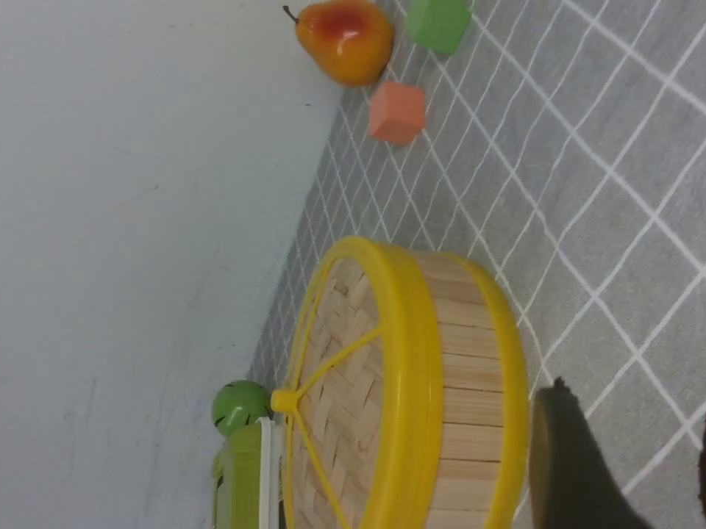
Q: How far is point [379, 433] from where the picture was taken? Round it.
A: 14 inches
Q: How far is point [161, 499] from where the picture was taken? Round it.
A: 44 inches
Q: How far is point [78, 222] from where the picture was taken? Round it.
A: 32 inches
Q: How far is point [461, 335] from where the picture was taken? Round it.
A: 14 inches
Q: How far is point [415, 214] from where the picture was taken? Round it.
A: 21 inches
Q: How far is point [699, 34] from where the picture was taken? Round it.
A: 11 inches
